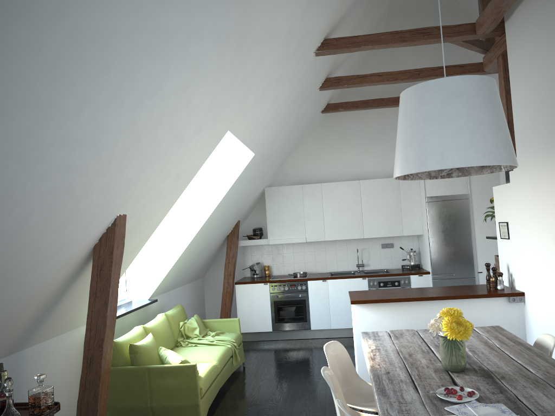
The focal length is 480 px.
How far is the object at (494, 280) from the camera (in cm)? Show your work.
Edges: (495, 268), (494, 289)
True size ≈ 21.7 cm
Size in pixels = √((495 - 494)² + (289 - 268)²) = 21 px
Depth = focal length × true size / size in pixels = 480 × 21.7 / 21 = 496.0 cm
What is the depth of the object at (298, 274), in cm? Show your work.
Edges: (291, 275), (307, 274)
True size ≈ 25.2 cm
Size in pixels = √((307 - 291)² + (275 - 274)²) = 16 px
Depth = focal length × true size / size in pixels = 480 × 25.2 / 16 = 756.0 cm
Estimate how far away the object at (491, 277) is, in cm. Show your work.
Edges: (489, 262), (491, 289)
True size ≈ 28.4 cm
Size in pixels = √((491 - 489)² + (289 - 262)²) = 27 px
Depth = focal length × true size / size in pixels = 480 × 28.4 / 27 = 504.9 cm
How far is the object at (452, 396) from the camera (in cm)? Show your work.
Edges: (444, 397), (464, 397)
True size ≈ 9.9 cm
Size in pixels = 464 - 444 = 20 px
Depth = focal length × true size / size in pixels = 480 × 9.9 / 20 = 237.6 cm
